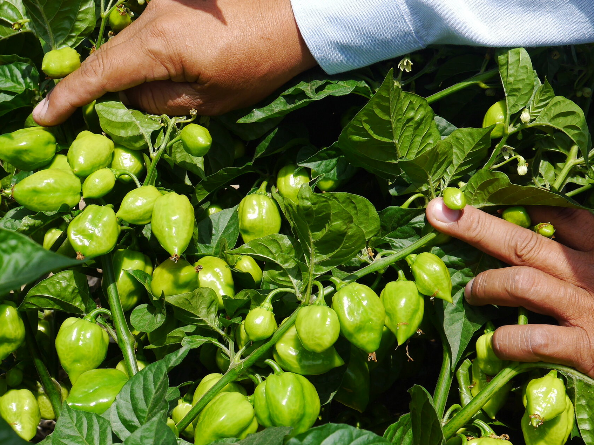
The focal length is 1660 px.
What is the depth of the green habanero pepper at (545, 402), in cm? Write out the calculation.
Edges: (525, 407), (565, 388)
Physical size: about 2.6 cm
Apparent size = sqrt((565 - 525)^2 + (407 - 388)^2) = 44 px
Distance from the camera = focal length * physical size / apparent size = 1660 * 2.6 / 44 = 98.1 cm
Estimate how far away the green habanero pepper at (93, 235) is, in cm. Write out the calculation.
Edges: (93, 204), (93, 257)
Physical size: about 3.2 cm
Apparent size = 257 - 204 = 53 px
Distance from the camera = focal length * physical size / apparent size = 1660 * 3.2 / 53 = 100.2 cm
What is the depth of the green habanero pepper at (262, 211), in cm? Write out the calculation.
Edges: (262, 182), (278, 232)
Physical size: about 3.3 cm
Apparent size = sqrt((278 - 262)^2 + (232 - 182)^2) = 52 px
Distance from the camera = focal length * physical size / apparent size = 1660 * 3.3 / 52 = 105.3 cm
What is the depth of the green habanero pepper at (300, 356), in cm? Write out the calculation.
Edges: (283, 334), (343, 364)
Physical size: about 3.9 cm
Apparent size = sqrt((343 - 283)^2 + (364 - 334)^2) = 67 px
Distance from the camera = focal length * physical size / apparent size = 1660 * 3.9 / 67 = 96.6 cm
